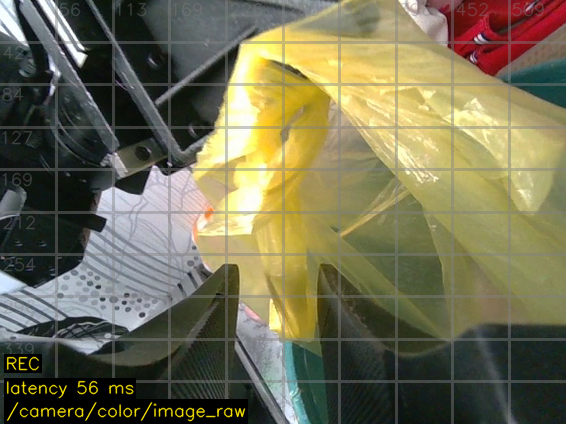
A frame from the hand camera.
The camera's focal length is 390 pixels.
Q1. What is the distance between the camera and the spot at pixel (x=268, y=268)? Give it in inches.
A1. Somewhere near 5.8 inches.

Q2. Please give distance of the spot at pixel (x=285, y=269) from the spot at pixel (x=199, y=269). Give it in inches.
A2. I get 26.8 inches.

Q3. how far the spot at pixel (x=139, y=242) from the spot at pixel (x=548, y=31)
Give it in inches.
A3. My estimate is 27.1 inches.

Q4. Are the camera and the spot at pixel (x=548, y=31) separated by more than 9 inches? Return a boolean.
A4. True

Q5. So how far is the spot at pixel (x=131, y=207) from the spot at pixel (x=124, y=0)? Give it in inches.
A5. It's about 22.5 inches.

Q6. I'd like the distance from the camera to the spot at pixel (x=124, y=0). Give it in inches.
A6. Depth: 6.8 inches.

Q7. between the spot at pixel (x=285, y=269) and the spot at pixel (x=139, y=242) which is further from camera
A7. The spot at pixel (x=139, y=242) is deeper.

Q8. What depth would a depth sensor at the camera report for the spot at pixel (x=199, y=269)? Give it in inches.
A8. About 31.4 inches.

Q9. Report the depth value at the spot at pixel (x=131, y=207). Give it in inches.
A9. Roughly 27.6 inches from the viewpoint.

